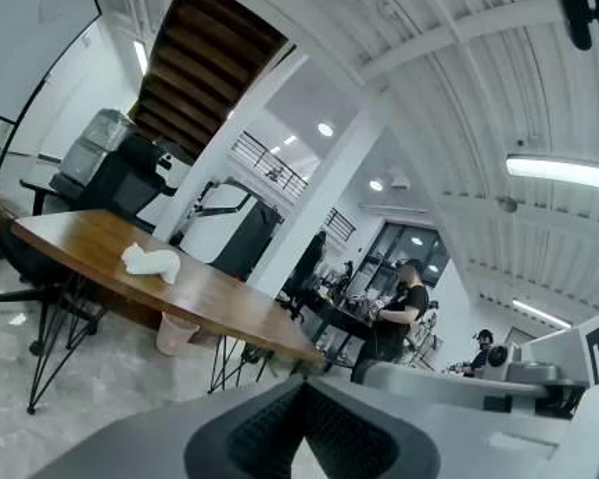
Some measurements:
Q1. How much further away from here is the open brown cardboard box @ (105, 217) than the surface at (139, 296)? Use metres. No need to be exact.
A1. no open brown cardboard box in view

Q2. I need the actual distance from the surface at (368, 274) to the pink bin @ (179, 331), not the on-screen one. Use metres. No need to be exact.
A2. approximately 7.6 meters

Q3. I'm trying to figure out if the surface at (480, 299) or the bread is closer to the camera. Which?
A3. not in the image

